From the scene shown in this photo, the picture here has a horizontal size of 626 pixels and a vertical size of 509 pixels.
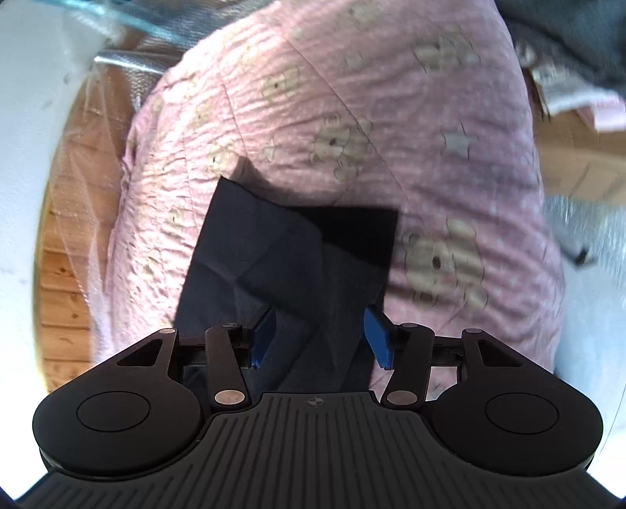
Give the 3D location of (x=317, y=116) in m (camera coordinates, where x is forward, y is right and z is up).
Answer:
(0.245, -0.001, 0.122)

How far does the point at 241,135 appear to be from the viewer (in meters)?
0.31

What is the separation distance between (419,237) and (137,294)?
0.48 metres

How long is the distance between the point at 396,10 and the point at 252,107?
195mm

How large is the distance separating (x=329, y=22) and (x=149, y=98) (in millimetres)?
543

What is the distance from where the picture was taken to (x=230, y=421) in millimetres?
51

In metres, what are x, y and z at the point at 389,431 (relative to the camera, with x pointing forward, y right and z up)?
(0.048, 0.014, -0.035)

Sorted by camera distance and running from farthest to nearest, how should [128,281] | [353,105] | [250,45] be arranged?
1. [128,281]
2. [250,45]
3. [353,105]

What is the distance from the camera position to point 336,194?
221 mm

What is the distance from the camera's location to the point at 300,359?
215mm

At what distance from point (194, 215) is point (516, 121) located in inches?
13.96

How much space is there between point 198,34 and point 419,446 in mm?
889

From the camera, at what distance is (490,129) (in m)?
0.15

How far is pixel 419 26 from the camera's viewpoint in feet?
0.62

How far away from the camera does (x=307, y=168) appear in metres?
0.24

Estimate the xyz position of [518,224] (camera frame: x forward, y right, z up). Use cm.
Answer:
(14.0, 11.5, 1.6)

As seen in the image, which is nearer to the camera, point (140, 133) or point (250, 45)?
point (250, 45)

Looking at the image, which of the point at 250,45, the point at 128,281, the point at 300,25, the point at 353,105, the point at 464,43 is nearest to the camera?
the point at 464,43

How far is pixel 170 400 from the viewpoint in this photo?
0.177 feet

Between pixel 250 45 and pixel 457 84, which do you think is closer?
pixel 457 84

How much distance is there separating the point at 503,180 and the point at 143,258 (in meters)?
0.52

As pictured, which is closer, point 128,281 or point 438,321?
point 438,321

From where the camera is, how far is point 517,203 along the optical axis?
5.57 inches
